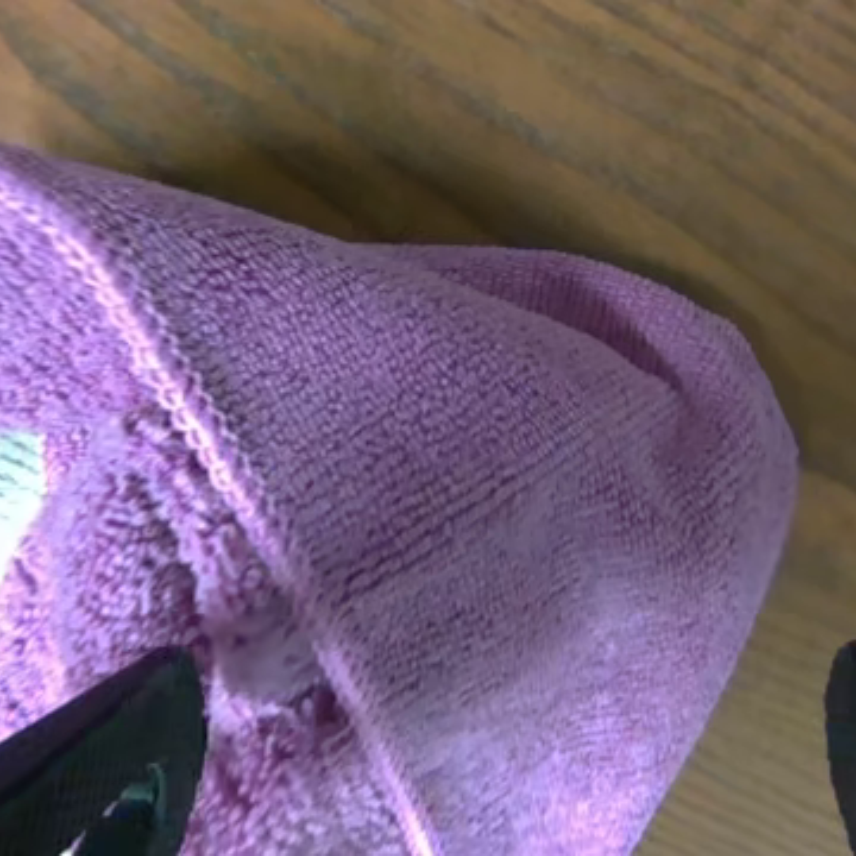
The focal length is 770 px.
Q: How far do the arm's fingertips sit from the cloth located at [438, 476]?
A: 0.017 m B: 0.030 m
A: B
